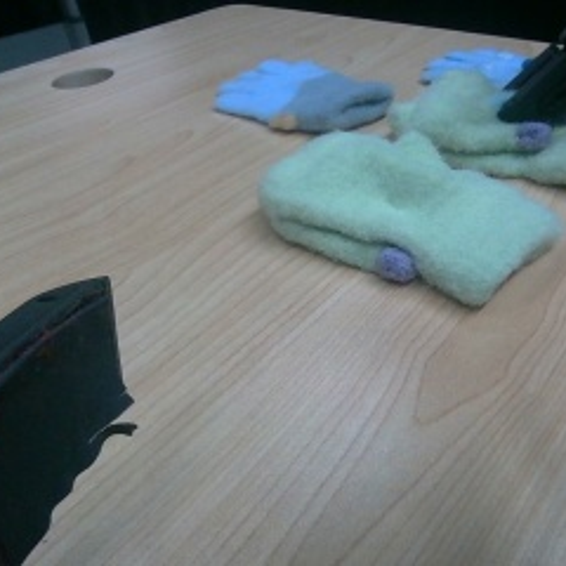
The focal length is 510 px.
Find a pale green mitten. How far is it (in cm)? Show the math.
Location: (366, 199)
Opposite edges: (281, 162), (537, 254)
Span in pixels = √((537 - 281)² + (254 - 162)²) = 272 px
True span ≈ 11.0 cm
Distance = focal length × true span / span in pixels = 510 × 11.0 / 272 = 20.6 cm
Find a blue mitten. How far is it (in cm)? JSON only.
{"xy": [295, 97], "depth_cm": 31.8}
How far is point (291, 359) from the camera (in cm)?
17.0
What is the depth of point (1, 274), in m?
0.217
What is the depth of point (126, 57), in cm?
45.5
